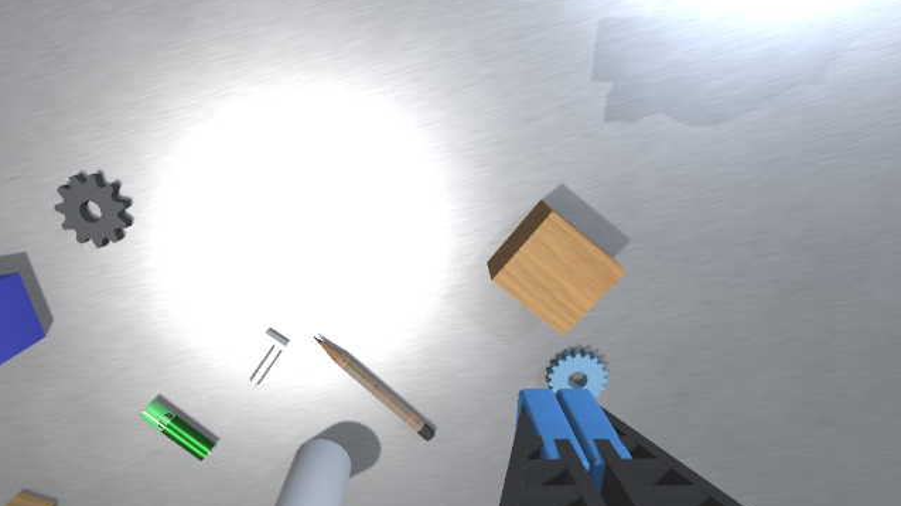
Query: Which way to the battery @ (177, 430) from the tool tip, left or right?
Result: Left.
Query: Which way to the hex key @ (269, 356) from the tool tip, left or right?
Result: Left.
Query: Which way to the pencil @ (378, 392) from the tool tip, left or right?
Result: Left.
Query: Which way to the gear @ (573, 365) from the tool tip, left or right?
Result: Right.
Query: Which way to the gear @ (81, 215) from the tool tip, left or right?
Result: Left.
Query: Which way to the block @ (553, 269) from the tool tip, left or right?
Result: Right.
